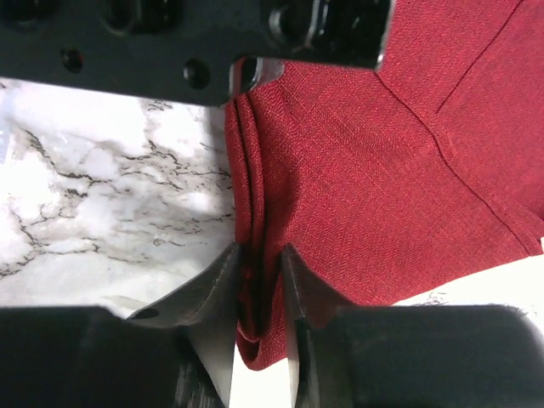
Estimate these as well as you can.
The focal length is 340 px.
In the gripper's forward direction, the gap from the tips to the dark red napkin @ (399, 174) measures 0.046 meters.
To center on the dark red napkin, the arm must translate right.
